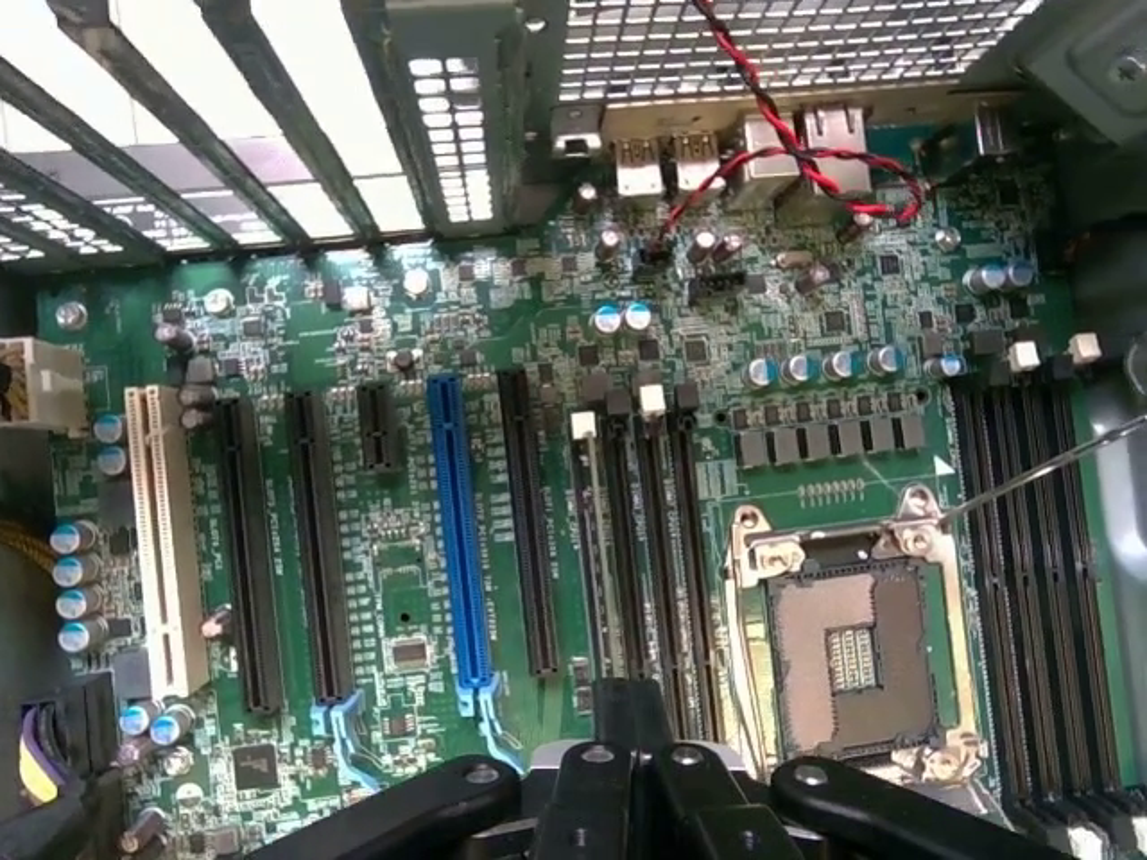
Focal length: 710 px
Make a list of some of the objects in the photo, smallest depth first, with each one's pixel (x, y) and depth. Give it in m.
1. white plastic connector: [45, 382], 0.185 m
2. white expansion slot: [158, 450], 0.193 m
3. blue silver capacitor: [76, 536], 0.196 m
4. blue silver capacitor: [137, 719], 0.196 m
5. blue silver capacitor: [83, 568], 0.196 m
6. white plastic connector: [583, 425], 0.197 m
7. black expansion slot: [241, 477], 0.201 m
8. white plastic connector: [651, 398], 0.201 m
9. black memory slot: [309, 448], 0.202 m
10. black expansion slot: [382, 436], 0.204 m
11. green motherboard: [441, 493], 0.204 m
12. black memory slot: [681, 429], 0.206 m
13. black expansion slot: [520, 432], 0.206 m
14. blue expansion slot: [445, 404], 0.208 m
15. white plastic connector: [1022, 357], 0.210 m
16. black memory slot: [649, 436], 0.210 m
17. white plastic connector: [1085, 348], 0.211 m
18. black memory slot: [635, 638], 0.215 m
19. blue silver capacitor: [884, 361], 0.218 m
20. blue silver capacitor: [948, 366], 0.219 m

